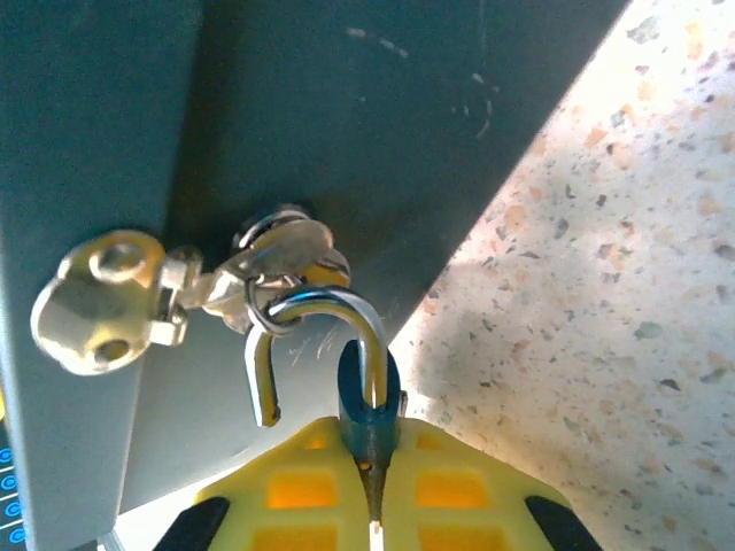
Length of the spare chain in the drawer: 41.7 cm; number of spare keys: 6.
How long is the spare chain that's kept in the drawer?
41.7 cm
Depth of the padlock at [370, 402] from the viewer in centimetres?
7.4
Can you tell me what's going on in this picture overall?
A gripper is reaching toward an open padlock that hangs by a metal latch on a dark, painted metal surface. A pale, speckled surface fills the right side of the view.
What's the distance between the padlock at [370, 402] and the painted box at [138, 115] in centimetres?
5.3
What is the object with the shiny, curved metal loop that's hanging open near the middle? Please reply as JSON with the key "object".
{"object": "padlock"}
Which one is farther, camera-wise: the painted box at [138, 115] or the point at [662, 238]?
point at [662, 238]
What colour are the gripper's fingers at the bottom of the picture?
The gripper's fingers are mostly yellow.
